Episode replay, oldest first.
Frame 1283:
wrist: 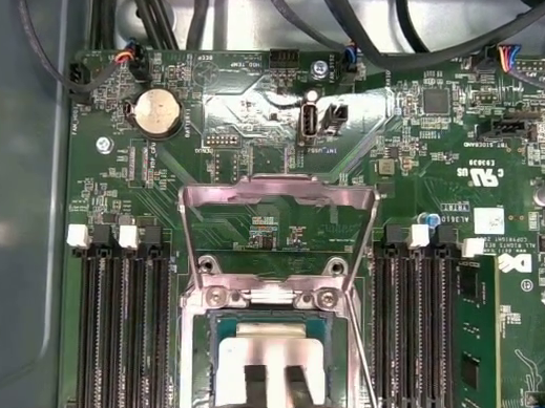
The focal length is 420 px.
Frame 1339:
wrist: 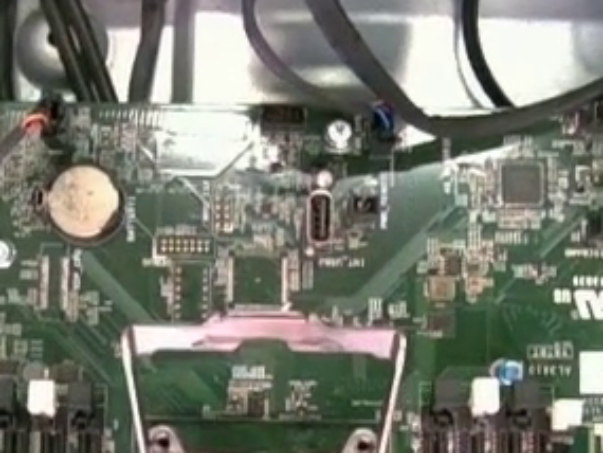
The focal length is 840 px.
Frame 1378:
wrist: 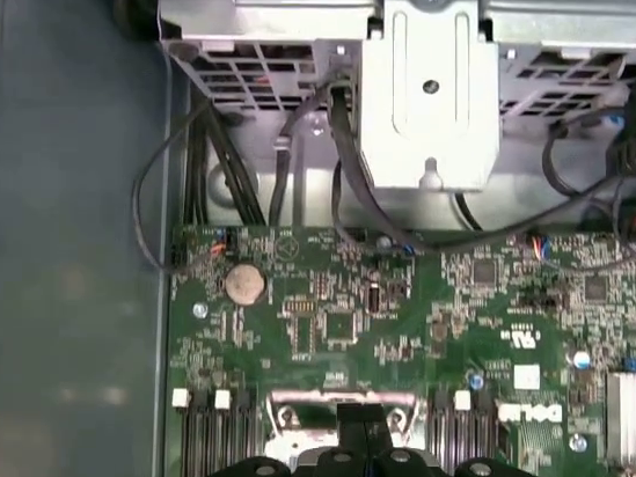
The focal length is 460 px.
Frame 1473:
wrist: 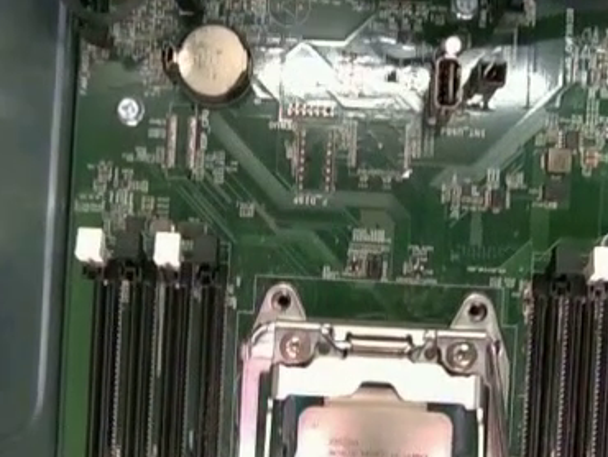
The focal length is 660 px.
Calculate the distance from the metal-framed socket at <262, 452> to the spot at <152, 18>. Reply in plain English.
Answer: distance from the metal-framed socket at <262, 452> to the spot at <152, 18> is roughly 12.8 centimetres
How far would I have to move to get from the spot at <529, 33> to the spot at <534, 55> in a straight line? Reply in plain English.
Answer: A straight line from the spot at <529, 33> to the spot at <534, 55> would be 0.6 centimetres long.
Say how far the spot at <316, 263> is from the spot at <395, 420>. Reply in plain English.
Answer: The 3D distance between the spot at <316, 263> and the spot at <395, 420> comes to 4.9 centimetres.
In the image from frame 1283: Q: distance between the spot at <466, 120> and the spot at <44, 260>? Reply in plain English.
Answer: The estimated distance from the spot at <44, 260> to the spot at <466, 120> is 19.0 centimetres.
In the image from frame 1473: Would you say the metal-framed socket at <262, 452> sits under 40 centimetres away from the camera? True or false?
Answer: True.
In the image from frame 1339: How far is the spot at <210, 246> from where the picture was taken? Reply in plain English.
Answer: The distance from the camera to the spot at <210, 246> comes out to 23.6 centimetres.
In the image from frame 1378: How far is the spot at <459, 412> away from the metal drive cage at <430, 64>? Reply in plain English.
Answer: Taking depth into account, the spot at <459, 412> and the metal drive cage at <430, 64> are 16.7 centimetres apart.
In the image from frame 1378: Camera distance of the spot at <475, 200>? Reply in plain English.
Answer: The z-distance from the camera to the spot at <475, 200> is 24.8 centimetres.
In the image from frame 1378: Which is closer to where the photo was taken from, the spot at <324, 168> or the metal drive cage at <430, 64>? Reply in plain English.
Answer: Weighing the spot at <324, 168> against the metal drive cage at <430, 64> for camera distance, the nearer is the metal drive cage at <430, 64>.
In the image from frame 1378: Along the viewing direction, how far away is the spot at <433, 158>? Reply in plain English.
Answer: The spot at <433, 158> lies at roughly 15.6 centimetres from the camera.
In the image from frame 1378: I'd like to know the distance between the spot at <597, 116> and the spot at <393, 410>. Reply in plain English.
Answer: Going straight from the spot at <597, 116> to the spot at <393, 410> covers 18.0 centimetres.
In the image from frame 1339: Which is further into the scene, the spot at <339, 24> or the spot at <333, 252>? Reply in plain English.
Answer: Of the spot at <339, 24> and the spot at <333, 252>, the one farther from the camera is the spot at <333, 252>.
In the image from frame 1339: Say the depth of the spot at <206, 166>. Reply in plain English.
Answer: The distance from the camera to the spot at <206, 166> is 24.1 centimetres.
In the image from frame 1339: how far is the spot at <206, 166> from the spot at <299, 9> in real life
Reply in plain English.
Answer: A string stretched from the spot at <299, 9> to the spot at <206, 166> would measure 6.0 centimetres.
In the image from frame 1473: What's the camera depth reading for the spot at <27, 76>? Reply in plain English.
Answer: The estimated depth of the spot at <27, 76> from the camera is 17.2 centimetres.
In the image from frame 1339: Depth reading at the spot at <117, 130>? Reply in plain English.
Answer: Relative to the camera, the spot at <117, 130> sits at a depth of 24.2 centimetres.
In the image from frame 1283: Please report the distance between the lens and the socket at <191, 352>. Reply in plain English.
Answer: The range from the camera to the socket at <191, 352> is 17.3 centimetres.
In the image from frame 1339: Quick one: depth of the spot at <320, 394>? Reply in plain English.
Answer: The spot at <320, 394> sits 22.9 centimetres from the camera.
